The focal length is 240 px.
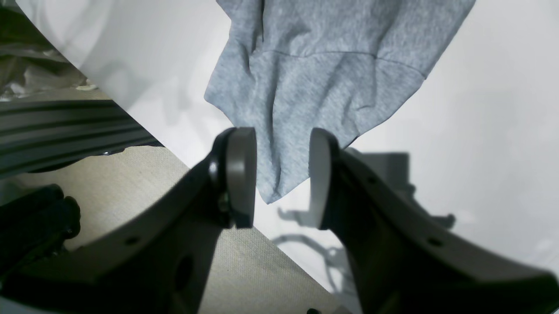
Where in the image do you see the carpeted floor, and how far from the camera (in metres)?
(131, 174), 1.099 metres

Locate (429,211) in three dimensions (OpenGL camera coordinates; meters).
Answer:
(0.148, -0.054, -0.235)

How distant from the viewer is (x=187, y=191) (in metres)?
0.08

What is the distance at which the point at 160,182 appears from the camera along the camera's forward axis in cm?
106.4

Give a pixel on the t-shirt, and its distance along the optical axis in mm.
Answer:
(314, 79), 241 mm

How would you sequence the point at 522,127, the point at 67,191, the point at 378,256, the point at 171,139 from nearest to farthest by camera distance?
1. the point at 378,256
2. the point at 522,127
3. the point at 171,139
4. the point at 67,191

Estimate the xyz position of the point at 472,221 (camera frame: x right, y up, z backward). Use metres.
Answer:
(0.185, -0.062, -0.228)

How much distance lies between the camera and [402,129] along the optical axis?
0.23m

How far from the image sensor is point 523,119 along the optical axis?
0.20 m

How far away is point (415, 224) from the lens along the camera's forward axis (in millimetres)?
62

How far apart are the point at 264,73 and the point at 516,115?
0.23 metres

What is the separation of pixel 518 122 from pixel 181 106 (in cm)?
32.7

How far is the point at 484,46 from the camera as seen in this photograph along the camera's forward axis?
0.20 meters

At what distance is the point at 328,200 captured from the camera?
0.10 m

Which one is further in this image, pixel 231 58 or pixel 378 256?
pixel 231 58

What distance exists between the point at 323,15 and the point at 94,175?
1.35 meters

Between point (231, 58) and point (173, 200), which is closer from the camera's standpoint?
point (173, 200)

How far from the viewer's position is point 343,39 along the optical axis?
8.78 inches

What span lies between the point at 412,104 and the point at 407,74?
28 millimetres
